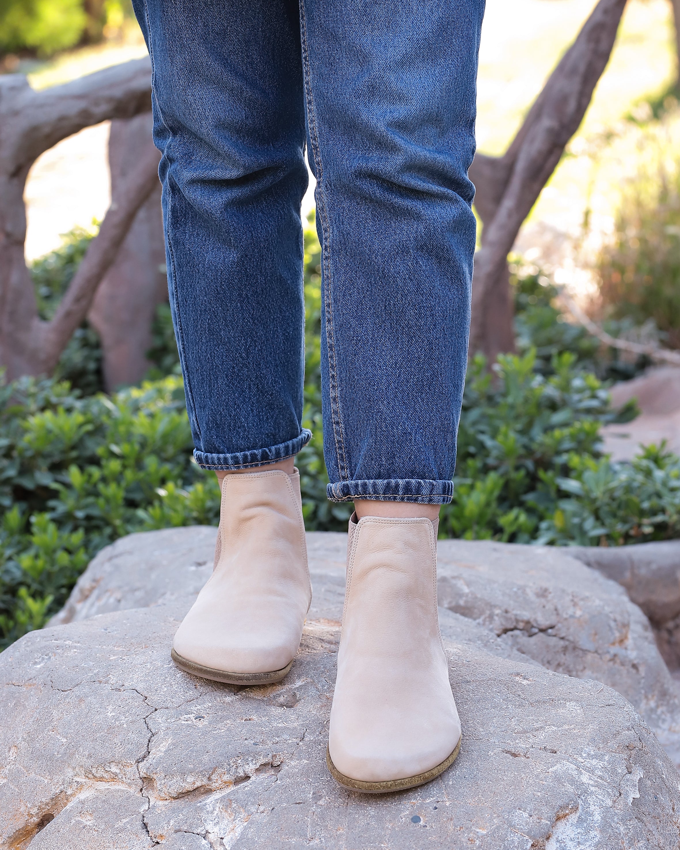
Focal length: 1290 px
am i right that pixel [553, 625] is further from camera than the rolled jean cuff @ [393, 490] Answer: yes
please estimate depth for the cream chelsea boot @ [393, 664]
Answer in centimeters. Answer: About 103cm.
Camera distance of pixel [298, 730]? Answer in centimeters. Answer: Close to 107cm.
What's the distance from my viewpoint to pixel [111, 724]? Answer in centimeters. Answer: Depth: 109cm.
Does pixel [206, 619] lie beyond 190cm of the camera? Answer: no
